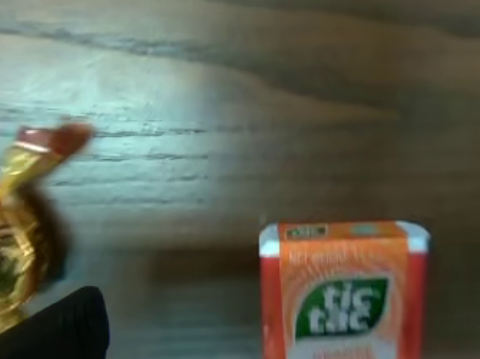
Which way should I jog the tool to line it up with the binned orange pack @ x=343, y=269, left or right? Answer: right
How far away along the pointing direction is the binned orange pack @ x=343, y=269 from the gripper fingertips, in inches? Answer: Still 0.4 inches.
